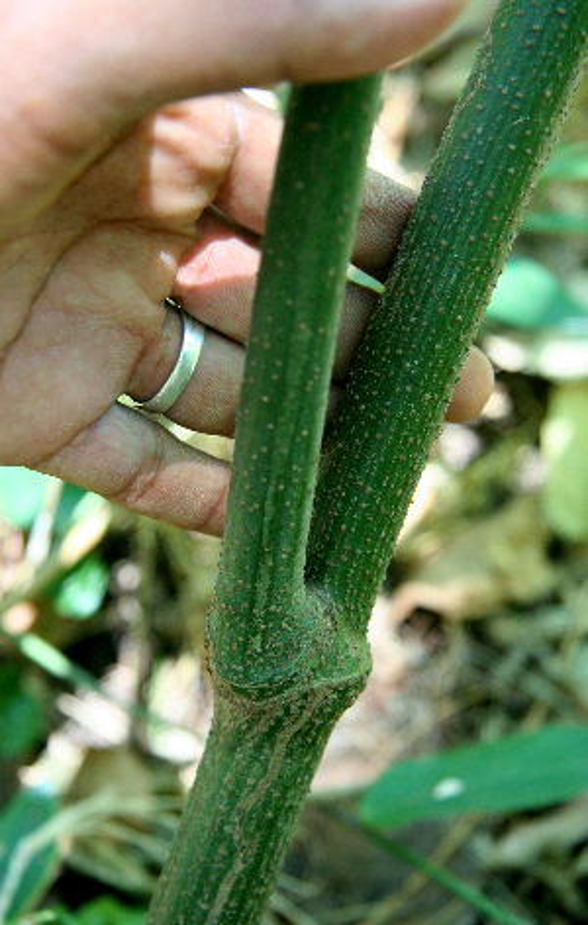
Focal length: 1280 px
the silver ring overall length (mm)	21
the silver ring z-depth (mm)	269
